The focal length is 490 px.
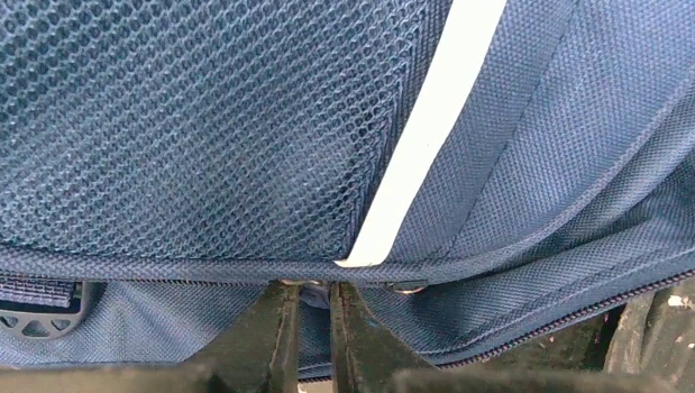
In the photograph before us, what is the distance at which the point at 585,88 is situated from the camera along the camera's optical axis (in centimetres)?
12.0

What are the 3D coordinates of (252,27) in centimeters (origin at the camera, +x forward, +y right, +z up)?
(9.0, -1.8, 3.1)

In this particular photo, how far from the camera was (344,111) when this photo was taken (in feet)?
0.331

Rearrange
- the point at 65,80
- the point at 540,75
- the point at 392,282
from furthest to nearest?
the point at 392,282, the point at 540,75, the point at 65,80

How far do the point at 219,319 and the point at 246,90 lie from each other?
63 mm

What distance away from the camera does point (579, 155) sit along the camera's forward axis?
12.9cm

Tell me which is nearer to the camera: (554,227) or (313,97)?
(313,97)

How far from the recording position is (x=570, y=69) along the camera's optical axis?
0.117 metres

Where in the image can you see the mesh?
[137,93]

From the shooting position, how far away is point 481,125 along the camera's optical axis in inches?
4.44

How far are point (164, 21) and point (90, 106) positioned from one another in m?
0.021

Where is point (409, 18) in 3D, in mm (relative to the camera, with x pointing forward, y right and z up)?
(93, 11, 33)

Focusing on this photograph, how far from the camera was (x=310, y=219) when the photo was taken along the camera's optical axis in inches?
4.41

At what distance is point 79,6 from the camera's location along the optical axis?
0.083 m

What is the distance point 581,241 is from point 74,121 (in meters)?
0.141

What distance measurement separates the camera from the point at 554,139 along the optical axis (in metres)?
0.125

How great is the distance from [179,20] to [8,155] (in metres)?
0.043

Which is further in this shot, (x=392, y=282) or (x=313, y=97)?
(x=392, y=282)
